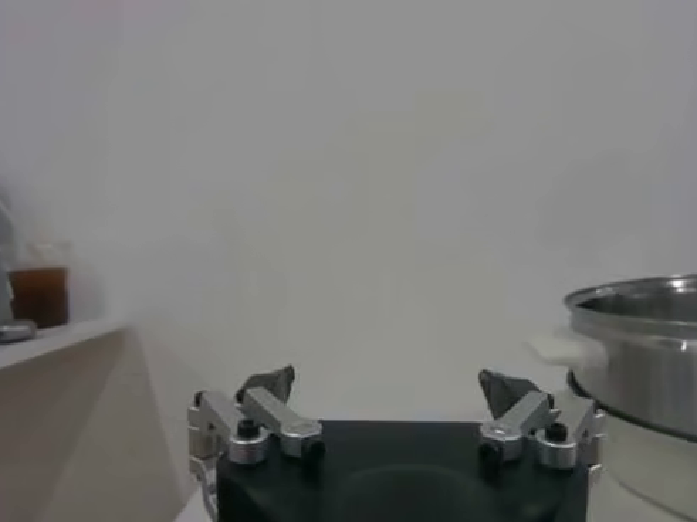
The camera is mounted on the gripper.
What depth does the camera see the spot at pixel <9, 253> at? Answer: Roughly 0.695 metres from the viewpoint.
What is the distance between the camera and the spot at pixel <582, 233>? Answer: Looks like 0.683 metres.
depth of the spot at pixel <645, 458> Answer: Looks like 0.305 metres.
